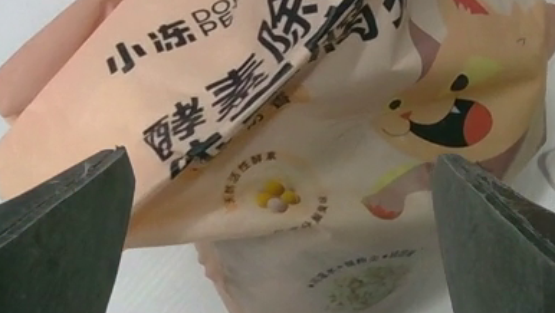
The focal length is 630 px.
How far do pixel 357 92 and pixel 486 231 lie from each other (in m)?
0.10

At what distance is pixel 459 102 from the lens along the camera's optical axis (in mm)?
229

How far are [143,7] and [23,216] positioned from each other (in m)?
0.13

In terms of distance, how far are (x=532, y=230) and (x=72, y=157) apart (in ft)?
0.52

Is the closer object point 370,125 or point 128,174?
point 128,174

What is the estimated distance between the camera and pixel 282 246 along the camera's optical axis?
0.772ft

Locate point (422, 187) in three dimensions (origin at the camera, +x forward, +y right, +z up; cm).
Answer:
(23.3, 5.4, -1.1)

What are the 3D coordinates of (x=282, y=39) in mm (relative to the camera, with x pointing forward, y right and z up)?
(192, 2, 37)

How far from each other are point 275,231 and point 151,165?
0.174 feet

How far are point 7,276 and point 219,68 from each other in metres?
0.12

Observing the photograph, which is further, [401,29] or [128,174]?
[401,29]

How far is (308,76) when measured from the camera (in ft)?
0.64

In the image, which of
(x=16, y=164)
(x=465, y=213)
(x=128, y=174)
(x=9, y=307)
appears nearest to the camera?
(x=9, y=307)

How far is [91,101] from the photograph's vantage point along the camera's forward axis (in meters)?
0.21

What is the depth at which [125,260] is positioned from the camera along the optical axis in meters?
0.36

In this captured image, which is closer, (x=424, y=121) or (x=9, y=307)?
(x=9, y=307)

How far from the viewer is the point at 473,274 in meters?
0.12

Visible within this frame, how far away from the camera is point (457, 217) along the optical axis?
4.95 inches

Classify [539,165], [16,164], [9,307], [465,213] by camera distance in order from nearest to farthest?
1. [9,307]
2. [465,213]
3. [16,164]
4. [539,165]

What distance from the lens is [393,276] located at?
0.27m

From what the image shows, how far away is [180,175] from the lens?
7.90 inches

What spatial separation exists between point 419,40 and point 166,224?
0.11m

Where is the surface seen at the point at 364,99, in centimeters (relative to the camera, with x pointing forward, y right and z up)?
(20.7, 2.9, 1.9)
